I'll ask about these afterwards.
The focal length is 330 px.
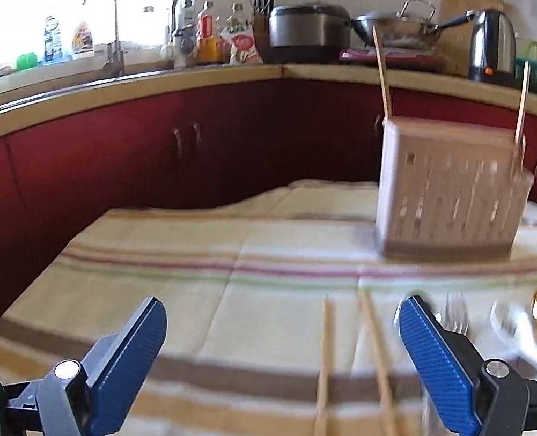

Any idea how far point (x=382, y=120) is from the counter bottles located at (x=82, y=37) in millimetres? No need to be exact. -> 1072 millimeters
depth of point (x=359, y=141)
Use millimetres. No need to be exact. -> 874 millimeters
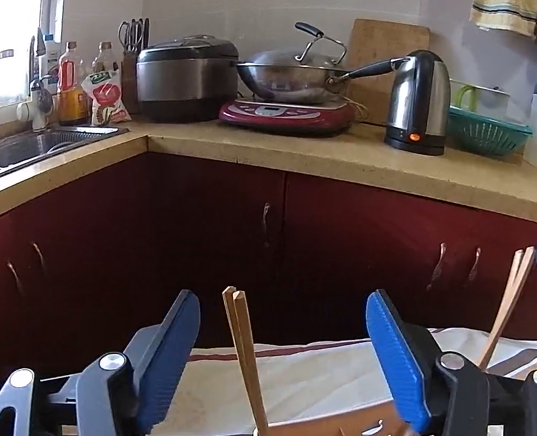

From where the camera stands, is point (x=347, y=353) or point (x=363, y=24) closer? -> point (x=347, y=353)
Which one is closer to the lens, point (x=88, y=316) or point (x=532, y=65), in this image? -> point (x=88, y=316)
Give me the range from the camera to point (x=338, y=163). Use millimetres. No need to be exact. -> 572 millimeters
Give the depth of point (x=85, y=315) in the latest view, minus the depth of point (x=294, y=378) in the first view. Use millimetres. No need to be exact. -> 404 millimeters
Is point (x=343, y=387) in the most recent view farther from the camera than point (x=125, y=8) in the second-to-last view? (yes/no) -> no
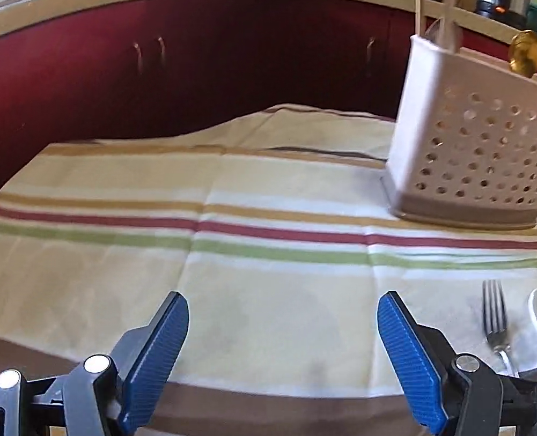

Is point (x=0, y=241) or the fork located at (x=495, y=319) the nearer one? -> the fork located at (x=495, y=319)
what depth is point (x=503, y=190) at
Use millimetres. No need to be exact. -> 235 millimeters
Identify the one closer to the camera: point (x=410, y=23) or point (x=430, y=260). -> point (x=430, y=260)
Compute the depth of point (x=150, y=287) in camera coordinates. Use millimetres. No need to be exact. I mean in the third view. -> 203 millimeters
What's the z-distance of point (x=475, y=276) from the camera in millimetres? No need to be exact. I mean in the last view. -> 217 millimeters
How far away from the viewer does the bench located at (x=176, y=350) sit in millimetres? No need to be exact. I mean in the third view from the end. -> 245 millimeters
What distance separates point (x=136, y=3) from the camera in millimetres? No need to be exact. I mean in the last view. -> 473 millimeters
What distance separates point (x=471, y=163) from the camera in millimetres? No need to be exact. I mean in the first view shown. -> 279 millimeters
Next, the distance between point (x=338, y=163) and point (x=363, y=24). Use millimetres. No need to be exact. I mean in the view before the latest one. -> 663 millimeters
